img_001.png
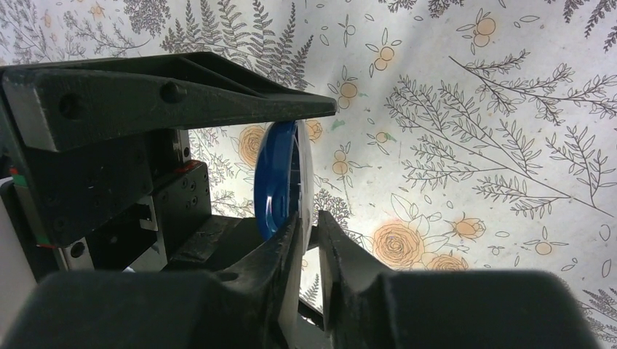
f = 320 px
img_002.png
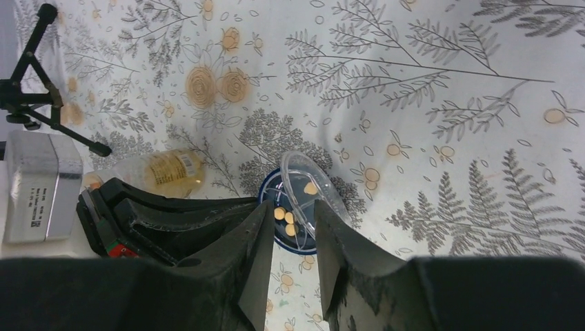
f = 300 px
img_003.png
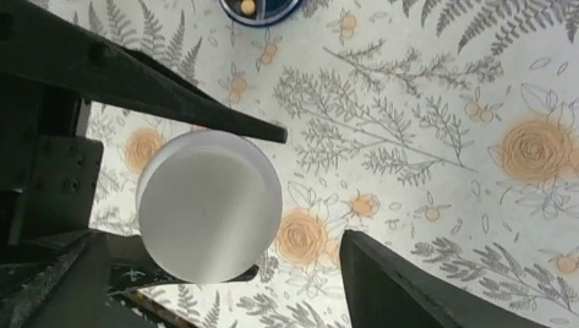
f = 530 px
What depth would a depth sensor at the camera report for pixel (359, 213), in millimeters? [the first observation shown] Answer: ~259 mm
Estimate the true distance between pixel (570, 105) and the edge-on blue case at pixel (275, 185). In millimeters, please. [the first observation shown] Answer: ~180 mm
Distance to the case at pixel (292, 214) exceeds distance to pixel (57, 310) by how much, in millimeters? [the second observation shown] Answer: ~212 mm
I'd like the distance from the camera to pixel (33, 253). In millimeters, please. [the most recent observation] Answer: ~170 mm
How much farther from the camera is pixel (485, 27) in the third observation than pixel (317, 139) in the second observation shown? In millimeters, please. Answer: 141 mm
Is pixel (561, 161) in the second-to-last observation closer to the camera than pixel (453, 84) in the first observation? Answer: Yes
